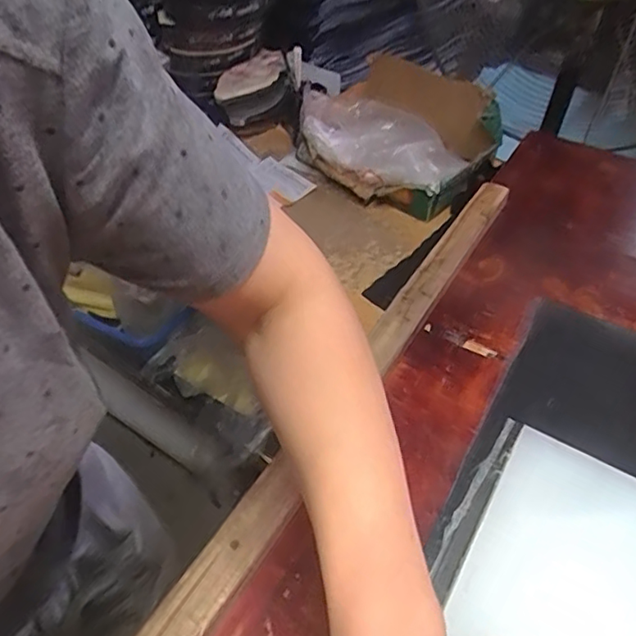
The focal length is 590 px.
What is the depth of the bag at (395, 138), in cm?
104.2
